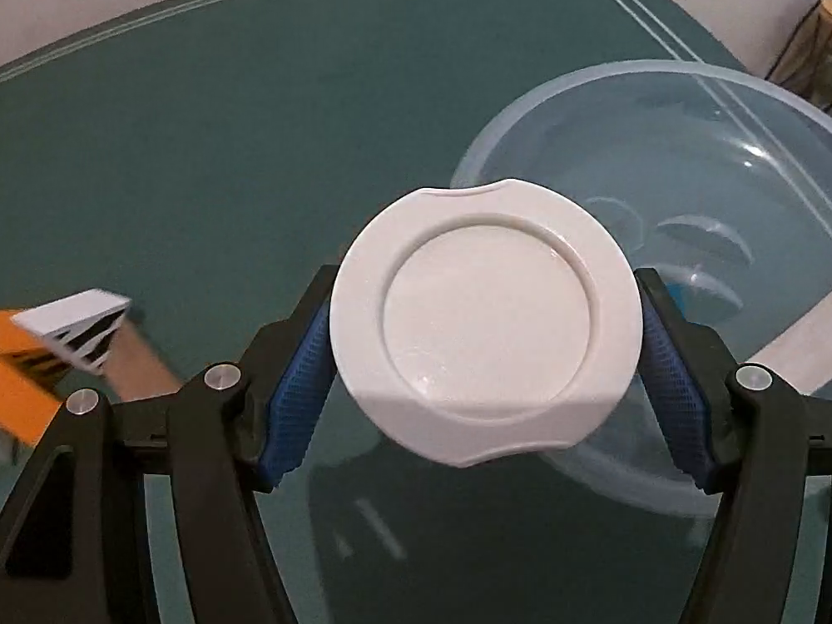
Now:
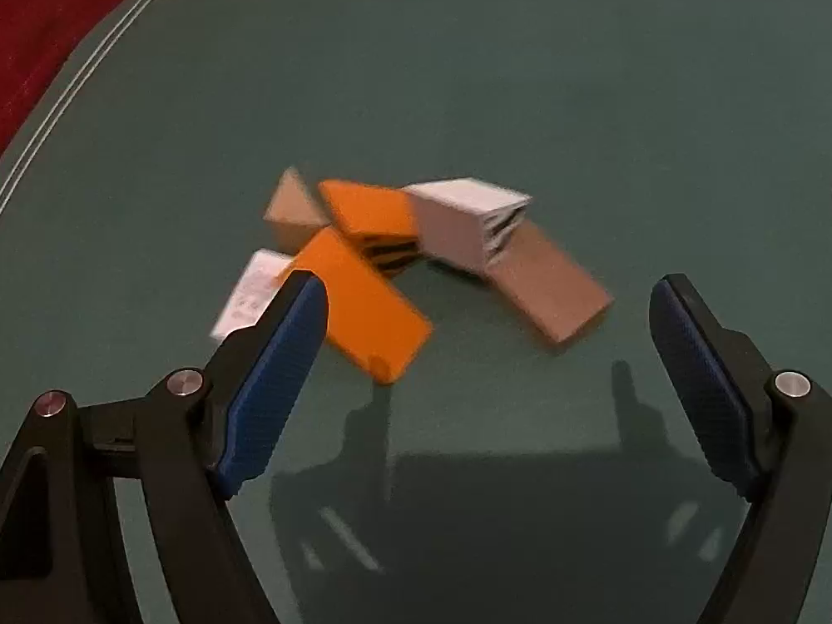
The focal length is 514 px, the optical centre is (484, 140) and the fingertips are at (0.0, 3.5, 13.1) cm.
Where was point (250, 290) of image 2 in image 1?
out of view
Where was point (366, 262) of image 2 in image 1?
[24, 374]
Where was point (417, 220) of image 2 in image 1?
[33, 339]
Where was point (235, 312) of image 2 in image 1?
out of view
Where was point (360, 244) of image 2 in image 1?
[14, 360]
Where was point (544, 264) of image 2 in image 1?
[137, 362]
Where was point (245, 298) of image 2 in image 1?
out of view
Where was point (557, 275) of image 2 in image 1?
[144, 370]
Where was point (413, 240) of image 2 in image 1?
[47, 351]
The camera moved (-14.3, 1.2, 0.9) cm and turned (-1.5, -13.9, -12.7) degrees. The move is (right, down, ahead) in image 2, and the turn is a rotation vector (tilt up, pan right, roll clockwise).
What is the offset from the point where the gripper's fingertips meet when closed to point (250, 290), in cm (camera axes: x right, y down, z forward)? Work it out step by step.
Same point in image 1: out of view, so can't triangulate
Estimated depth ≈ 17.8 cm
Right of the camera ≈ -9.0 cm
Down from the camera ≈ 5.8 cm
From the fingertips = (right, down, depth) − fingertips = (-9.0, 5.8, 17.8) − (0.0, 3.5, 13.1) = (-9.0, 2.3, 4.7) cm
Would closing now pinch that exact spot? no
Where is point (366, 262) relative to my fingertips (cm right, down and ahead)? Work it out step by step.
Same point in image 1: (24, 374)
Lens distortion: too large to triangulate
Estimated depth ≈ 18.5 cm
Right of the camera ≈ -4.4 cm
Down from the camera ≈ 4.6 cm
From the fingertips = (right, down, depth) − fingertips = (-4.4, 4.6, 18.5) − (0.0, 3.5, 13.1) = (-4.4, 1.1, 5.4) cm
Would closing now pinch that exact spot? no
